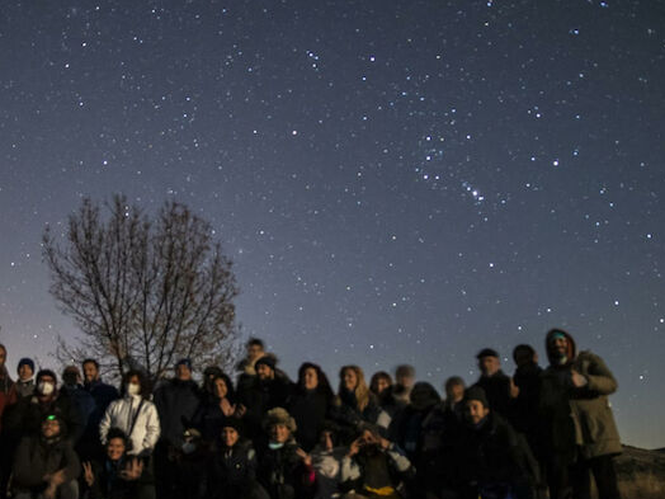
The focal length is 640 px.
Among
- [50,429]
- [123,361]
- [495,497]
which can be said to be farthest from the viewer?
[123,361]

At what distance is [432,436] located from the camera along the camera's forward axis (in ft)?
20.8

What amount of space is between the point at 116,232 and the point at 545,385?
13.5m

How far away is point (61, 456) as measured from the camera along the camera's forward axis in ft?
22.2

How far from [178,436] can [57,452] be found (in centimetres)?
130

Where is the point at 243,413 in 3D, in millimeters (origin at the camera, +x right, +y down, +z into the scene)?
(-995, 1817, 7072)

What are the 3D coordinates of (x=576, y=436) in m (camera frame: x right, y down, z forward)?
(2.24, 1.72, 6.09)

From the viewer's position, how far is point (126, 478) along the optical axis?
668 centimetres

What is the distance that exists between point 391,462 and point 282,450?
1099 millimetres

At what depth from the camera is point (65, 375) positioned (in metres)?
8.00

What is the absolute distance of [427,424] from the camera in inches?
254

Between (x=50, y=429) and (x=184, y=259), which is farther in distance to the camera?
(x=184, y=259)

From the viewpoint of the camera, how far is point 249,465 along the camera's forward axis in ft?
21.8

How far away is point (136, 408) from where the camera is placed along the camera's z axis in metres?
7.24

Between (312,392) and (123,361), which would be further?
(123,361)

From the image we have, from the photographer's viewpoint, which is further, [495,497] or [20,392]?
[20,392]

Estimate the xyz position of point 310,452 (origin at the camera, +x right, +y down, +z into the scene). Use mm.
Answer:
(-242, 2164, 6840)

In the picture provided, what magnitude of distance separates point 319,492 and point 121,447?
88.9 inches

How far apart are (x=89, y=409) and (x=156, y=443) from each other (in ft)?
3.09

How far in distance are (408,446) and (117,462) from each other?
3.13 meters

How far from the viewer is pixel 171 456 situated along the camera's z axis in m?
7.09

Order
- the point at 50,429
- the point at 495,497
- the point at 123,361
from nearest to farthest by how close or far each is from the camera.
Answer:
the point at 495,497
the point at 50,429
the point at 123,361

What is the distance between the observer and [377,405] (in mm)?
6895
